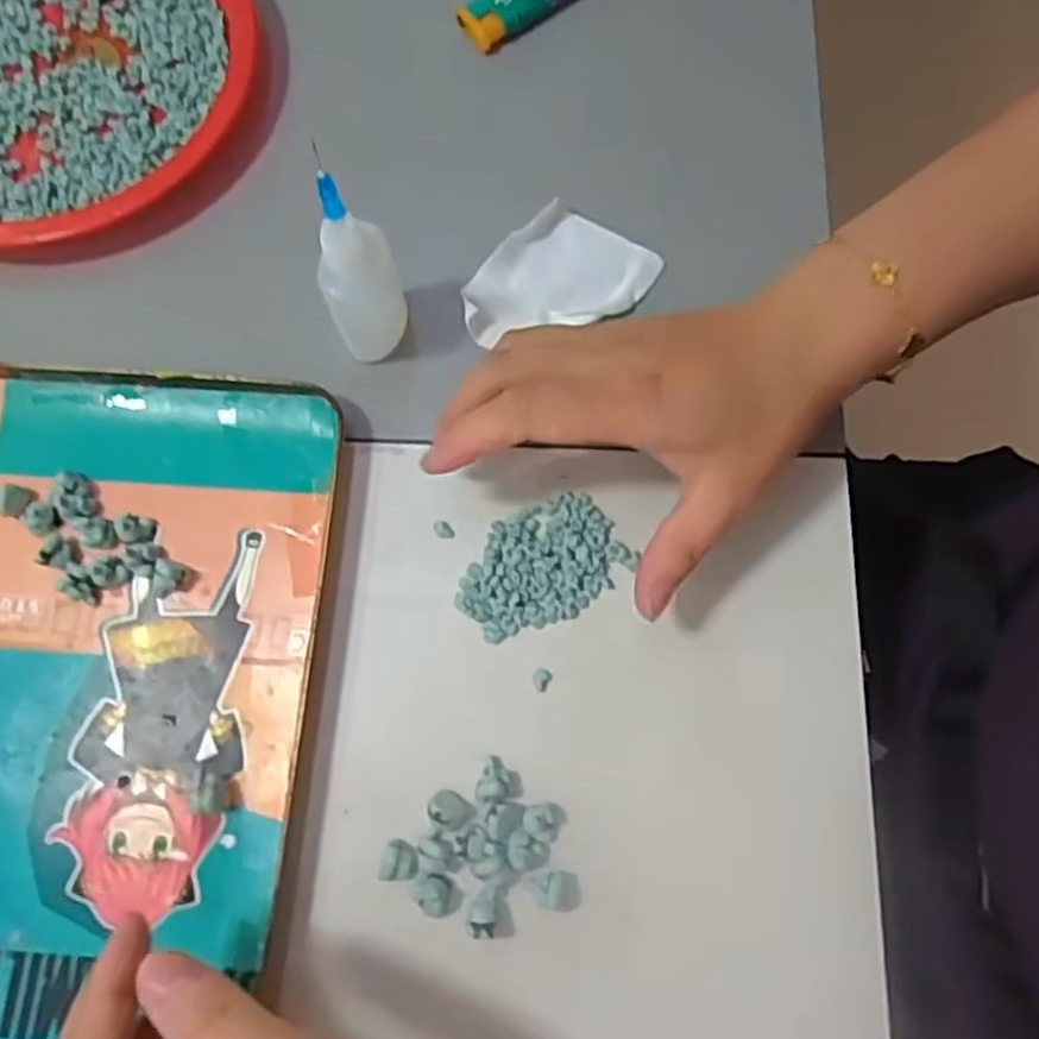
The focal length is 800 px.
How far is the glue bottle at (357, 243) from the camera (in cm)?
27.9
